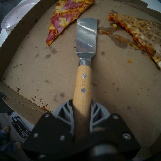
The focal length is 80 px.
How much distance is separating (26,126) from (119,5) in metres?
0.912

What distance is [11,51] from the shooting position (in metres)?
0.190

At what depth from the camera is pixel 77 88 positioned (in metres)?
0.108

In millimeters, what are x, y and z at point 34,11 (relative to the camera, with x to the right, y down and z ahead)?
(-143, -211, 192)

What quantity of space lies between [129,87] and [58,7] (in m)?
0.318

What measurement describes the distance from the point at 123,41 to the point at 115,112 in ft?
0.550

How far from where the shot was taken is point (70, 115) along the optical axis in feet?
0.270

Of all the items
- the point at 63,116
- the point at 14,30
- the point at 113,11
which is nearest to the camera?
the point at 63,116

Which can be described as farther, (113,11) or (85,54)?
(113,11)

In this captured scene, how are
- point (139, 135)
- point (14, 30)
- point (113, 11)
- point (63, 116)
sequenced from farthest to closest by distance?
point (113, 11), point (14, 30), point (139, 135), point (63, 116)

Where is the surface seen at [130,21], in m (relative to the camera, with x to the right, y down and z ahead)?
(0.138, -0.165, 0.182)

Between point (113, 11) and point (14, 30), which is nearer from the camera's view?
point (14, 30)

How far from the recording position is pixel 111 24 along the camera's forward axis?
19.7cm

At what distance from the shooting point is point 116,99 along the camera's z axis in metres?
0.153

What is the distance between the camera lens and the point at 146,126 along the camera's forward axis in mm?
134

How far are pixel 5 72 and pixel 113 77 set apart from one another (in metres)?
0.283

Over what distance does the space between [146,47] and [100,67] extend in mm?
127

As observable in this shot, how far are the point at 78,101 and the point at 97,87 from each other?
74mm

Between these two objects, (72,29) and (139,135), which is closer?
(139,135)

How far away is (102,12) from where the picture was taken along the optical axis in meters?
0.211

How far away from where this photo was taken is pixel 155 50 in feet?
0.502

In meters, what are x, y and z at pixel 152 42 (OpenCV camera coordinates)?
(0.179, -0.094, 0.159)

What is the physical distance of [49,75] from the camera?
17.5 cm
